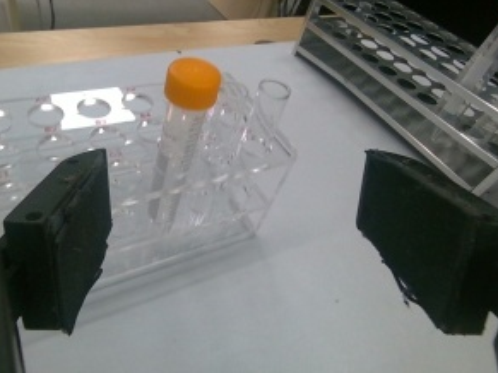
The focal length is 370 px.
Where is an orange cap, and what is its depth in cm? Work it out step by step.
Pixel: (192, 82)
Endpoints: (166, 83), (219, 83)
Span in the image = 219 − 166 = 53 px
Physical span ≈ 2.0 cm
Distance from the camera = focal length × physical span / span in the image = 370 × 2.0 / 53 = 14.0 cm
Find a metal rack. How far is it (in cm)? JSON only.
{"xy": [399, 77], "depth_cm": 34.7}
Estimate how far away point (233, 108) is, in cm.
21.6
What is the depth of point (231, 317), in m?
0.201
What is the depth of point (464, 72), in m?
0.298
